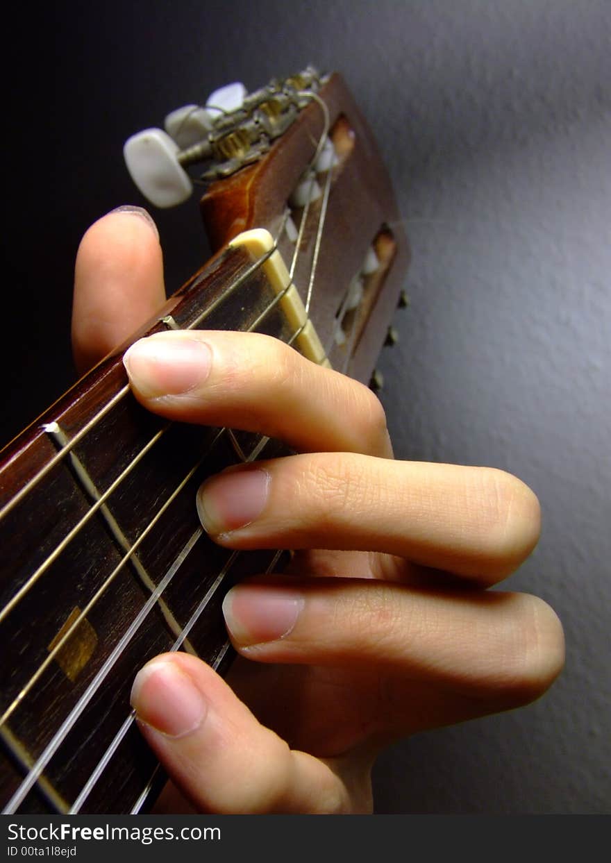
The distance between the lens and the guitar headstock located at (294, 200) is 26.7 cm.
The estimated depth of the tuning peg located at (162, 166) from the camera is 26.8 cm.
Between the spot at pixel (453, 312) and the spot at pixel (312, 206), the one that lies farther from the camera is the spot at pixel (453, 312).
